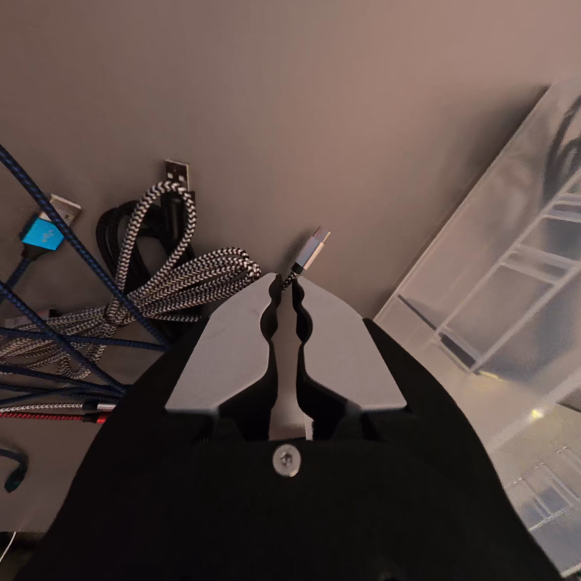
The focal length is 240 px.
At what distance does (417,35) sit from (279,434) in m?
0.286

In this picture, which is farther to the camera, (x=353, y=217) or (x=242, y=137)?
(x=353, y=217)

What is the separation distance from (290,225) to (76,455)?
0.258m

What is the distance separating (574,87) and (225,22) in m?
0.161

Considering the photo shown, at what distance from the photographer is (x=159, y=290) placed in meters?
0.127

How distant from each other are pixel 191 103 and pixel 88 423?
234mm

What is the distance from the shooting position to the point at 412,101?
0.122 m

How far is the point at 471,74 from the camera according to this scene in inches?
4.74

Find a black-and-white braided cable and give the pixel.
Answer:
(195,276)

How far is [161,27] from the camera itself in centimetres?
9.9

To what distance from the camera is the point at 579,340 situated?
75mm

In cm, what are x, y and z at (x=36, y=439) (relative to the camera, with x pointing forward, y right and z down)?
(19.0, -19.8, 11.6)

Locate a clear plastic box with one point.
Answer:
(503, 283)

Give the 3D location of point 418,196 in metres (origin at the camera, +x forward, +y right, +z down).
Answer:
(0.145, 0.076, -0.056)

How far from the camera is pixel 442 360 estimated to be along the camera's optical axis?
11.6 cm

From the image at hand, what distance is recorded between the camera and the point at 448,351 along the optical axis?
11.6 cm

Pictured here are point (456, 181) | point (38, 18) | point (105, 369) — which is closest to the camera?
point (38, 18)

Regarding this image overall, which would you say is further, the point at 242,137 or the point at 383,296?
the point at 383,296

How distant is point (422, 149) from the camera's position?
13.3 cm
